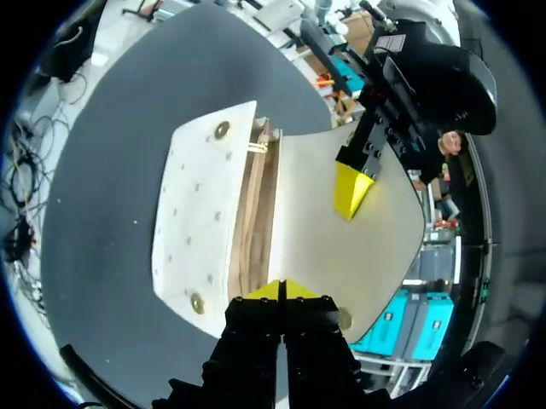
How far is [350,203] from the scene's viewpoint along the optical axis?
5.15 inches

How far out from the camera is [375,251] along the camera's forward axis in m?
0.119

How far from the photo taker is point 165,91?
0.632 ft

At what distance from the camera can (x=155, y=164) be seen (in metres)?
0.198

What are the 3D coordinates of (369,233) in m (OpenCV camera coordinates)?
(0.066, 0.017, 0.125)

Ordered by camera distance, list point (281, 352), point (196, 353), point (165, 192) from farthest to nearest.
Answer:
point (281, 352) → point (196, 353) → point (165, 192)

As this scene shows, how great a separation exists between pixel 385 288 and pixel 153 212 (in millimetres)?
267

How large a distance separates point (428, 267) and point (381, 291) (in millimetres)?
1168

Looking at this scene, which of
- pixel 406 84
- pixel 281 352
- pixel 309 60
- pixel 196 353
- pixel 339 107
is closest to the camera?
pixel 406 84

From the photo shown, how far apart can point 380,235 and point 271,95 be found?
431 mm

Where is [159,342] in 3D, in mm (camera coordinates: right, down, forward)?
(-183, 195, 168)

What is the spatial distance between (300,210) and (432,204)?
2.696 metres

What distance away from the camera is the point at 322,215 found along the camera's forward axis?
0.152 meters

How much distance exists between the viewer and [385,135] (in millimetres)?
113

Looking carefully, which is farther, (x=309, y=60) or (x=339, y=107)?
(x=339, y=107)

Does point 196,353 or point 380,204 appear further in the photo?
point 196,353

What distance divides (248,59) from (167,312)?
21.77 inches

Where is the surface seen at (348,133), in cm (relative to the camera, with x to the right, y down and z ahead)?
(5.7, -6.8, 13.9)

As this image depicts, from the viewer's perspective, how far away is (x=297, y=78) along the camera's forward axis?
502 mm

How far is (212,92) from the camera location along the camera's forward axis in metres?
0.263

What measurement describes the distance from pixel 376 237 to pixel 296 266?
7.3 centimetres

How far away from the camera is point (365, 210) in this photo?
5.09 inches

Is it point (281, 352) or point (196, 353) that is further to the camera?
point (281, 352)
